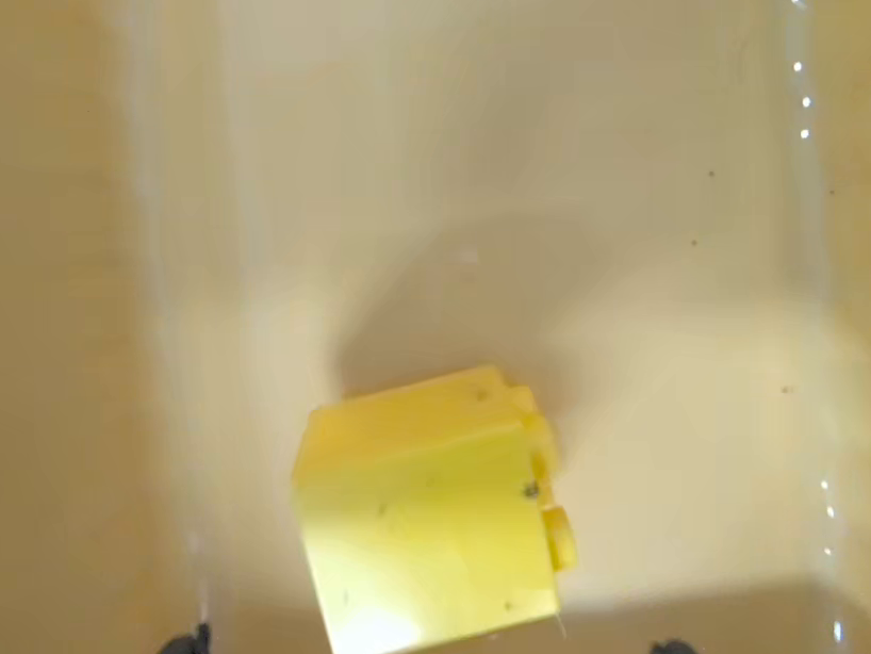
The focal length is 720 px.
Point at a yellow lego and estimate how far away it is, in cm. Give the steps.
Location: (439, 542)
Edge pixels: (304, 544), (550, 483)
Size in the image = √((550 - 304)² + (544 - 483)²) = 253 px
Physical size ≈ 4.2 cm
Depth = focal length · physical size / size in the image = 720 · 4.2 / 253 = 12.0 cm
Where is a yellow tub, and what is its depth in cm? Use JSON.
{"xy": [595, 5], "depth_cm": 14.1}
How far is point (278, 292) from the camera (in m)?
0.152
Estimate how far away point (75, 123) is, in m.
0.141
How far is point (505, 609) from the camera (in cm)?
11.8
